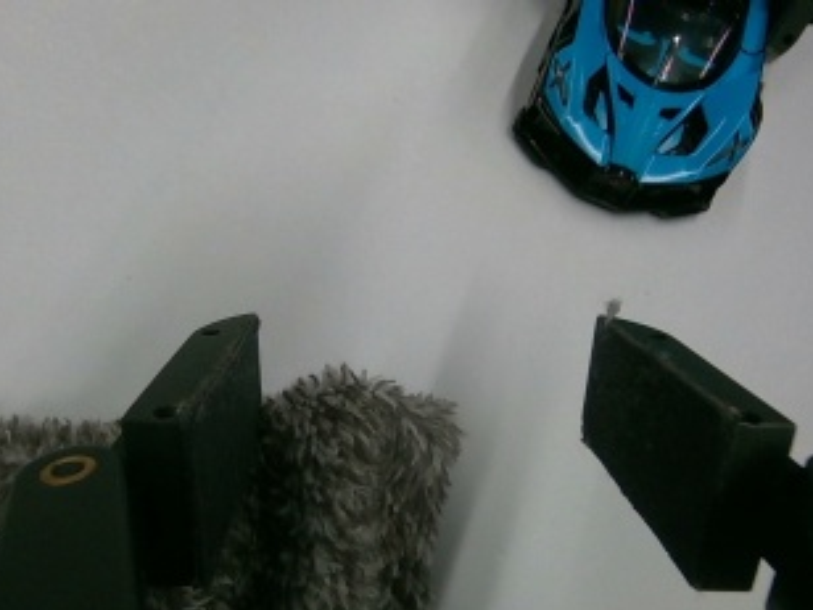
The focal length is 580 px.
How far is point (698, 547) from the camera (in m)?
0.071
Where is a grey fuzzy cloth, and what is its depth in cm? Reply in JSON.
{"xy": [325, 558], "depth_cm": 8.7}
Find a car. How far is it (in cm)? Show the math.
Pixel: (637, 122)
Opposite edges: (526, 108), (761, 108)
Size in pixels = 761 - 526 = 235 px
Actual size ~ 7.0 cm
Depth = focal length * actual size / size in pixels = 580 * 7.0 / 235 = 17.3 cm
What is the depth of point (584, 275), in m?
0.172
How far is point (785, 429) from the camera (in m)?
0.066
